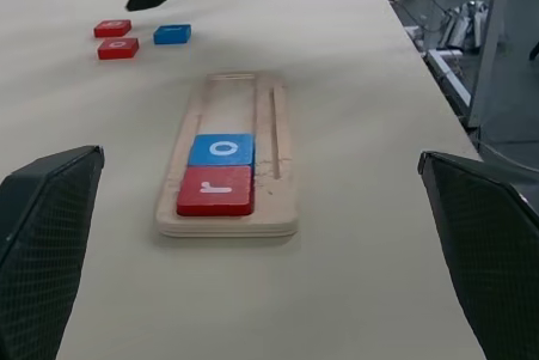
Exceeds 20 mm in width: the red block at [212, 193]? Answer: Yes
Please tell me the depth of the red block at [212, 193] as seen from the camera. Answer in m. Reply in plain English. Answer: Looking through the camera, the red block at [212, 193] is about 0.208 m away.
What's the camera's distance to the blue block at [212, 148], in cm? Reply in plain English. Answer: From the lens, the blue block at [212, 148] is about 24.0 cm away.
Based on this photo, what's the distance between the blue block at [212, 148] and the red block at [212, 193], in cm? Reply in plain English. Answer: Measured in 3D, the distance from the blue block at [212, 148] to the red block at [212, 193] is 3.7 cm.
